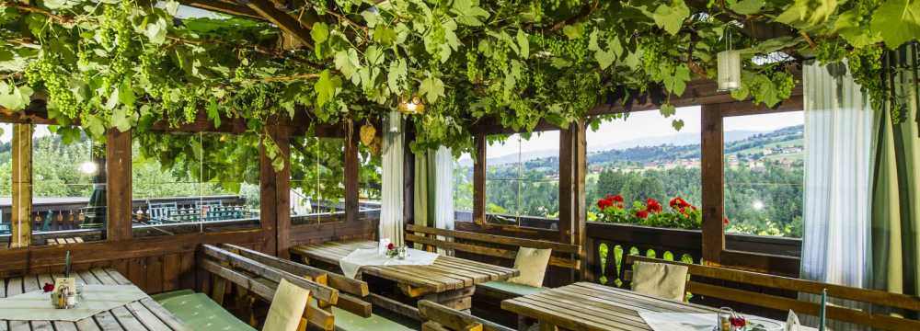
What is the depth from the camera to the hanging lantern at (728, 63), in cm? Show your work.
Edge pixels: (728, 28), (727, 91)
True size across the line of sight ~ 32.8 cm
Size in the image = sqrt((728 - 727)**2 + (91 - 28)**2) = 63 px
Focal length ~ 500 px
Depth = focal length * true size / size in the image = 500 * 32.8 / 63 = 260.3 cm
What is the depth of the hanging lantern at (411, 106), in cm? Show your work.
Edge pixels: (398, 106), (424, 106)
True size across the line of sight ~ 22.5 cm
Size in the image = 424 - 398 = 26 px
Depth = focal length * true size / size in the image = 500 * 22.5 / 26 = 432.7 cm
